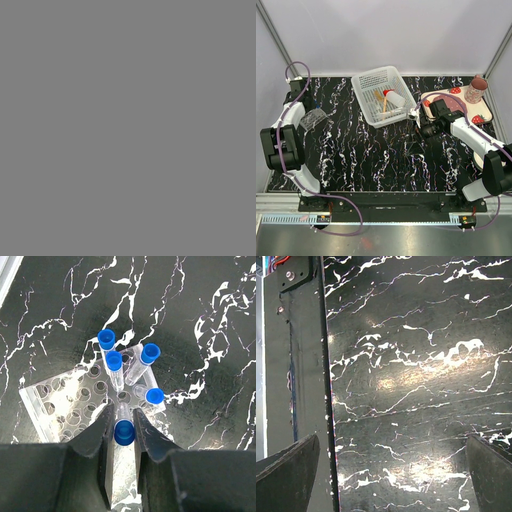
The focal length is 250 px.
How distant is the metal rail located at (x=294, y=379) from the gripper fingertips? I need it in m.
I estimate 0.278m.
